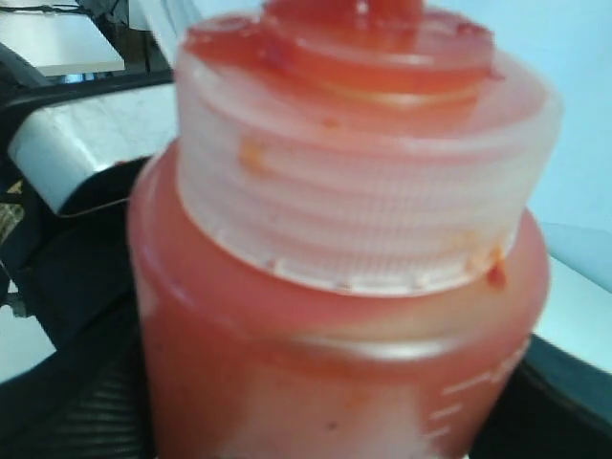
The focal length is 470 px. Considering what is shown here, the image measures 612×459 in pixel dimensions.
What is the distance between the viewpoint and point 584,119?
1.536ft

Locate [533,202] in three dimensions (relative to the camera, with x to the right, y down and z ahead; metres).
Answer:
(0.262, -0.009, 0.547)

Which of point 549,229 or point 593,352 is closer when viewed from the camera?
point 593,352

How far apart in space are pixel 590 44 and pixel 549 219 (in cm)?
19.0

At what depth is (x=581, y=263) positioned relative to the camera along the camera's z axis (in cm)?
51.8

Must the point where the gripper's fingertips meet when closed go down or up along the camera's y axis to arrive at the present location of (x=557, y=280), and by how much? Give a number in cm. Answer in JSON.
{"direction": "down", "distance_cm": 4.5}

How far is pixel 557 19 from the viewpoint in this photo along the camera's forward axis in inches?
18.18

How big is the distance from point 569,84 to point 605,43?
0.050 m

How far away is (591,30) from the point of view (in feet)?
1.436

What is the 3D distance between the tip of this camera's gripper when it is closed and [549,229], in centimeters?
50.3

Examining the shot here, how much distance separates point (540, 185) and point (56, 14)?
1445 millimetres

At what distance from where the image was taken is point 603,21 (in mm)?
426

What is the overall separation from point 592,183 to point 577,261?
94 millimetres

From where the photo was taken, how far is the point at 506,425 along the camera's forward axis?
3.32 inches

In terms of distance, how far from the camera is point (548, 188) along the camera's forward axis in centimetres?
52.5

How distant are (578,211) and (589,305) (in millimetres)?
98

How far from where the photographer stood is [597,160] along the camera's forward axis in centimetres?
46.9

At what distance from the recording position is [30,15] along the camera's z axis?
1.391 m

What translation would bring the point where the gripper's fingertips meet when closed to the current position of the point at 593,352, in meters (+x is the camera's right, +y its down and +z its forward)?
(0.264, 0.098, 0.319)

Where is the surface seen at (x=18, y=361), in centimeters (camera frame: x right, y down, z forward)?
(-23.4, 12.4, 38.7)

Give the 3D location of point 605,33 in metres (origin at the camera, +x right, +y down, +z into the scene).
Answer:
(0.271, -0.159, 0.429)

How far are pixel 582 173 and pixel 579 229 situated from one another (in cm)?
6.3
